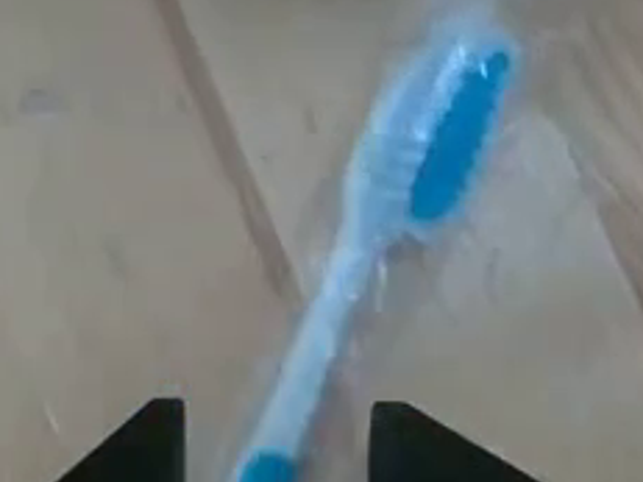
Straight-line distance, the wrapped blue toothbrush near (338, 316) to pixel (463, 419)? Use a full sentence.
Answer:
The direct distance between the wrapped blue toothbrush near (338, 316) and pixel (463, 419) works out to 23 mm.
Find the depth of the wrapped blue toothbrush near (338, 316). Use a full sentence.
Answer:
The camera sees the wrapped blue toothbrush near (338, 316) at a depth of 134 mm.
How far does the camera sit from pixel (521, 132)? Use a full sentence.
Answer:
The camera is separated from pixel (521, 132) by 139 mm.
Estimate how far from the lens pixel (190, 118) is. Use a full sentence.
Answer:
The camera depth at pixel (190, 118) is 138 mm.
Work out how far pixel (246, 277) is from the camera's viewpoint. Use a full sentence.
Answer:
The camera depth at pixel (246, 277) is 135 mm.
